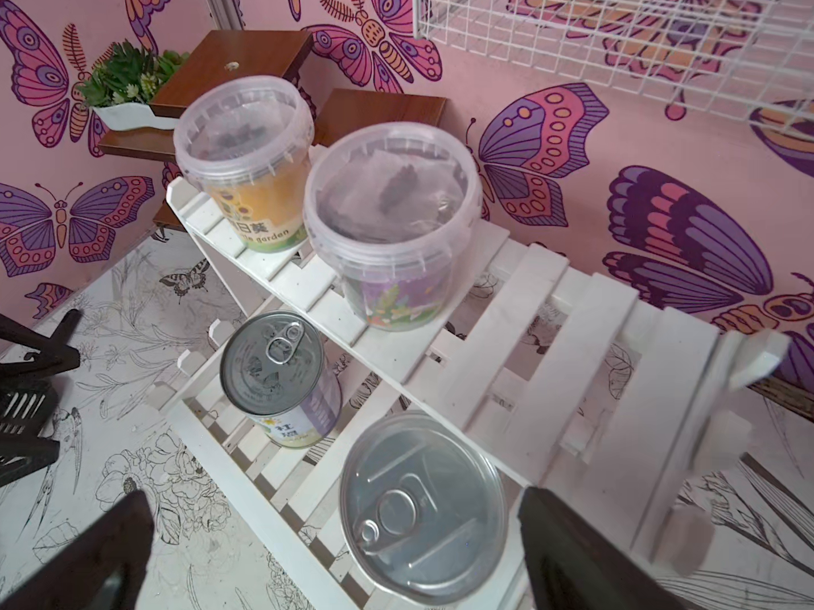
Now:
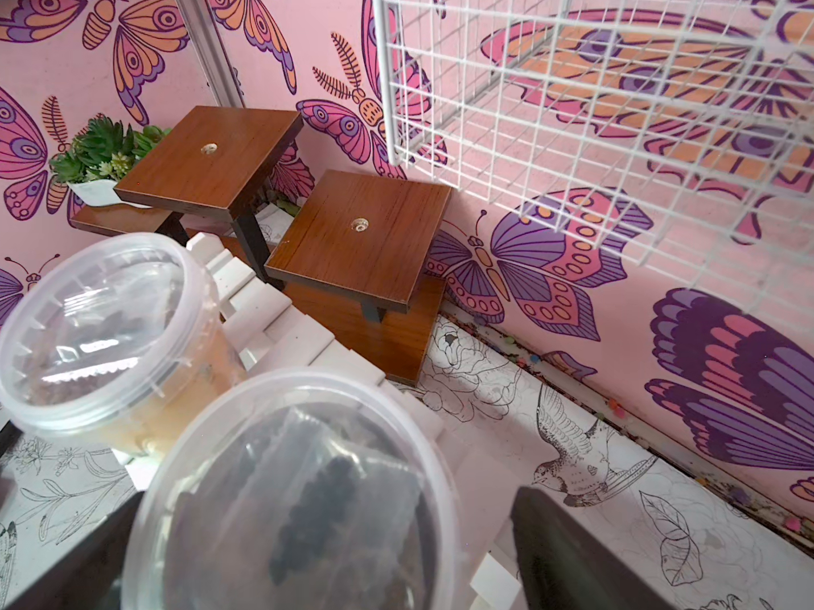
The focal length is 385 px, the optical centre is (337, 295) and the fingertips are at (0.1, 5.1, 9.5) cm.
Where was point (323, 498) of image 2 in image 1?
[401, 182]
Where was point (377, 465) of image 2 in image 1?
[428, 165]
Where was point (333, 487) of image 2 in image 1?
[405, 177]
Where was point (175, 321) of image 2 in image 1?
[294, 121]
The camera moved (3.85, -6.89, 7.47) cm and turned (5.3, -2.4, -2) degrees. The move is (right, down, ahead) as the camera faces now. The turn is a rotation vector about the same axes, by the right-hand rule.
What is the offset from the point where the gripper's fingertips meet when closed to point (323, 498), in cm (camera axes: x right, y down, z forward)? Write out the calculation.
Match in image 1: (401, 182)
Lens distortion: small, but non-square pixels can throw off triangulation
Depth by eye ≈ 8.2 cm
Right of the camera ≈ -0.3 cm
Down from the camera ≈ 4.1 cm
Offset = (right, down, depth) - fingertips = (-0.3, 4.1, 8.2) - (0.1, 5.1, 9.5) = (-0.4, -1.0, -1.3) cm
Between the fingers? maybe
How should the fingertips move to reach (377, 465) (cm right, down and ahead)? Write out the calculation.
Match in image 1: (428, 165)
Lens distortion: small, but non-square pixels can throw off triangulation
Depth by eye ≈ 8.2 cm
Right of the camera ≈ 0.9 cm
Down from the camera ≈ 3.4 cm
Offset = (right, down, depth) - fingertips = (0.9, 3.4, 8.2) - (0.1, 5.1, 9.5) = (0.8, -1.7, -1.3) cm
Between the fingers? no
